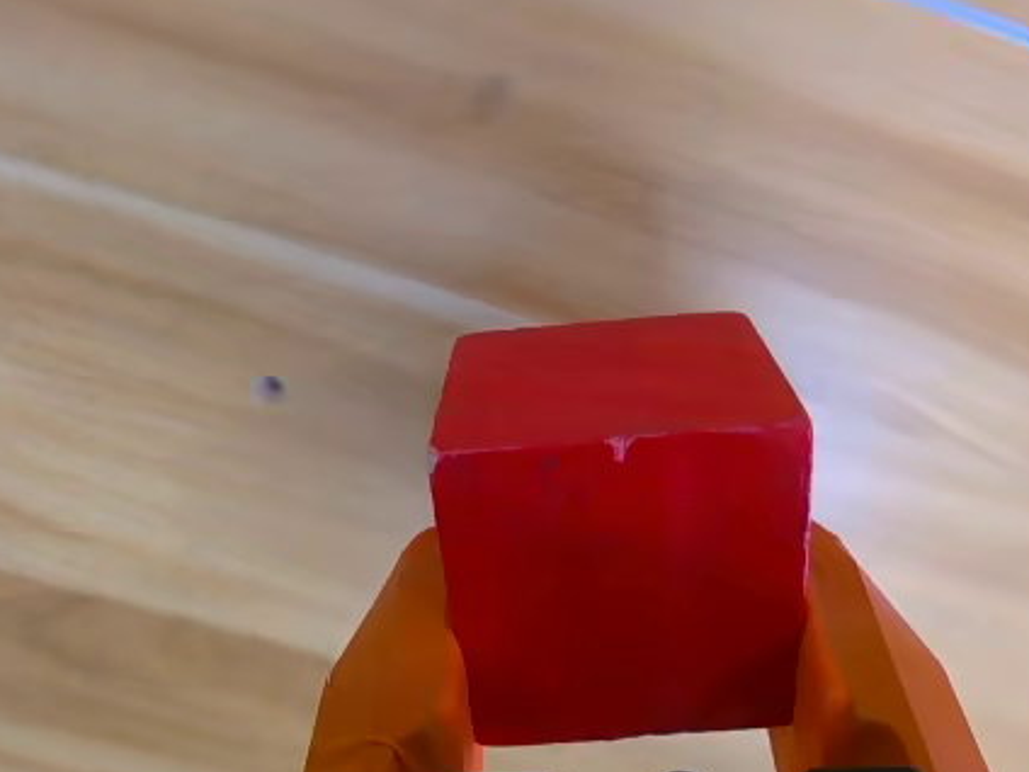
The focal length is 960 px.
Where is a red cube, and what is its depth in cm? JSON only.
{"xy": [622, 462], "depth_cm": 10.6}
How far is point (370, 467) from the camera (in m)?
0.179
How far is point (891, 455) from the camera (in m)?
0.178
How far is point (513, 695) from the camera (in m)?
0.120
